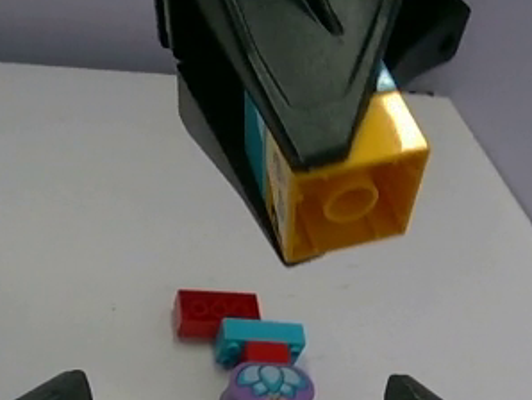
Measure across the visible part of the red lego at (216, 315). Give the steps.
Real size ≈ 6.5 cm
Edges: (173, 313), (257, 317)
Size in the image = sqrt((257 - 173)^2 + (317 - 313)^2) = 84 px
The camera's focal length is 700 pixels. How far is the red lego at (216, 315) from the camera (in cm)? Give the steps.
Depth = focal length * real size / size in the image = 700 * 6.5 / 84 = 54.2 cm
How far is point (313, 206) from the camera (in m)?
0.152
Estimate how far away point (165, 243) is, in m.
0.595
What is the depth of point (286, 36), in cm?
15.4
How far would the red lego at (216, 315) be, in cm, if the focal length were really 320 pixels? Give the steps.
Depth = focal length * real size / size in the image = 320 * 6.5 / 84 = 24.8 cm
